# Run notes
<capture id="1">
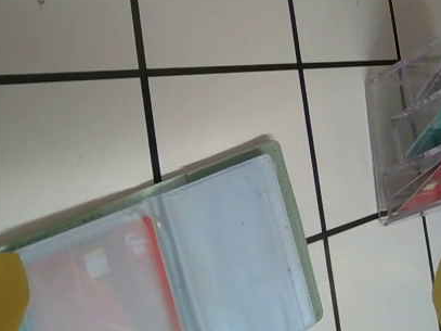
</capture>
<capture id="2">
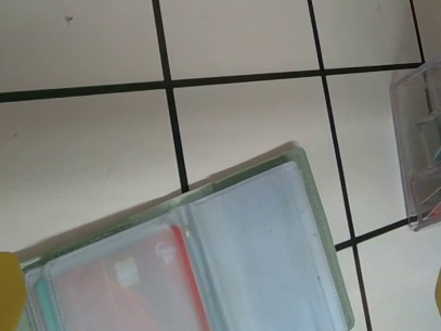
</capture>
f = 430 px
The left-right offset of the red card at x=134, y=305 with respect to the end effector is 38 mm left.
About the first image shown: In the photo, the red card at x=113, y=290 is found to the left of the gripper.
